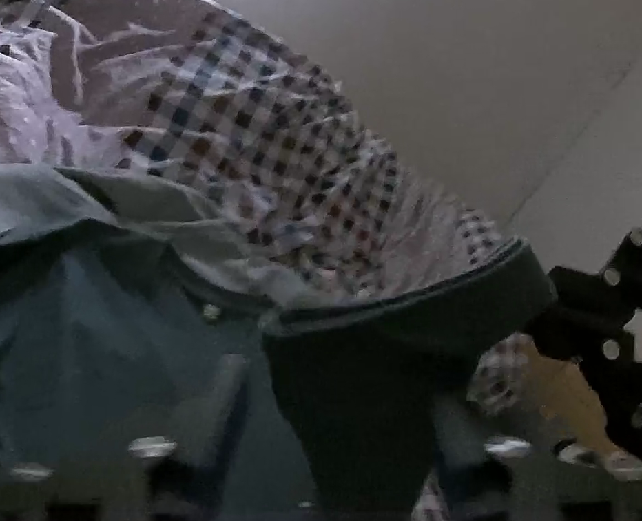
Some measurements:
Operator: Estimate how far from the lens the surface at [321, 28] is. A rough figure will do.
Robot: 41 inches
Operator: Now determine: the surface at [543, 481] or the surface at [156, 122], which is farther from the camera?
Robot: the surface at [156, 122]
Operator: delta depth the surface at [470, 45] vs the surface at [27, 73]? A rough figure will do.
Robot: 31 inches
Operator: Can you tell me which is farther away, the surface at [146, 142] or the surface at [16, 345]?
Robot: the surface at [146, 142]
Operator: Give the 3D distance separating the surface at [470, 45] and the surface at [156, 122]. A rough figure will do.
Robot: 42 inches
